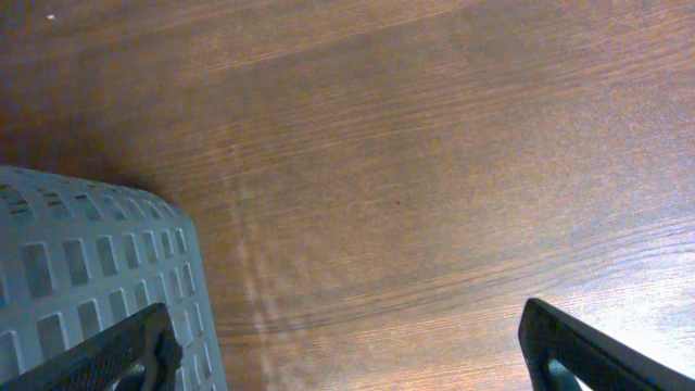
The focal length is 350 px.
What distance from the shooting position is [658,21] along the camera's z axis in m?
0.31

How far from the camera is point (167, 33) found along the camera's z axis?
370mm

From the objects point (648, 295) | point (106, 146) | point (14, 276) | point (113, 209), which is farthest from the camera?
point (106, 146)

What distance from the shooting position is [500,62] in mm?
329

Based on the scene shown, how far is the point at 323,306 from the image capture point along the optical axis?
349mm

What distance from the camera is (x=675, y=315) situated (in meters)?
0.31

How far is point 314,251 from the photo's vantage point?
0.35m

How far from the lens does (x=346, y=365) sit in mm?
346

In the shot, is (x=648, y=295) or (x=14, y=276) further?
(x=648, y=295)

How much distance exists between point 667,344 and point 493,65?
29.5cm

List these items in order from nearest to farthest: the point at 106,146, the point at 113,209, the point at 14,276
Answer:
the point at 14,276 < the point at 113,209 < the point at 106,146

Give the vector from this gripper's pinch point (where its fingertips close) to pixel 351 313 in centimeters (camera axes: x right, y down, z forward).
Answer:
(0.3, 8.1, 25.0)

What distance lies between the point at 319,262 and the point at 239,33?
9.75 inches

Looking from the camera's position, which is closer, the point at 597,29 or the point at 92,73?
the point at 597,29

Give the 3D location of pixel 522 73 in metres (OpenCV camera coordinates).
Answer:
(0.162, -0.115, 0.327)

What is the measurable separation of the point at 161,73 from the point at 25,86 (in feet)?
0.53

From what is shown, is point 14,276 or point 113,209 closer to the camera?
point 14,276

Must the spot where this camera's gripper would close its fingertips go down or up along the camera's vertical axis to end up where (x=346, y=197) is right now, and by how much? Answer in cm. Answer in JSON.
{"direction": "up", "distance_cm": 3.3}

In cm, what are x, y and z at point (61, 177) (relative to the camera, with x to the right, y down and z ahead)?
(-18.9, -1.2, 22.9)

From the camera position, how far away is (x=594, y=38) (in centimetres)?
31.9

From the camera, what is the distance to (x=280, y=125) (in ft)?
1.16

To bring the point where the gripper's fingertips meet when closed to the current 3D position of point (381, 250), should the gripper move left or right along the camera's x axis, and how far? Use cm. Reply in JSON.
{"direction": "right", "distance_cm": 3.2}

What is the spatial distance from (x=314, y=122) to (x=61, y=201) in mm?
213

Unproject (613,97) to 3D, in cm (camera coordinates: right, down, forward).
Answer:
(24.0, -9.0, 31.7)

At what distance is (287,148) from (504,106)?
0.21 metres

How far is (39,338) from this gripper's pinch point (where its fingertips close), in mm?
164

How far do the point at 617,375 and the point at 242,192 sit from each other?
33.7cm
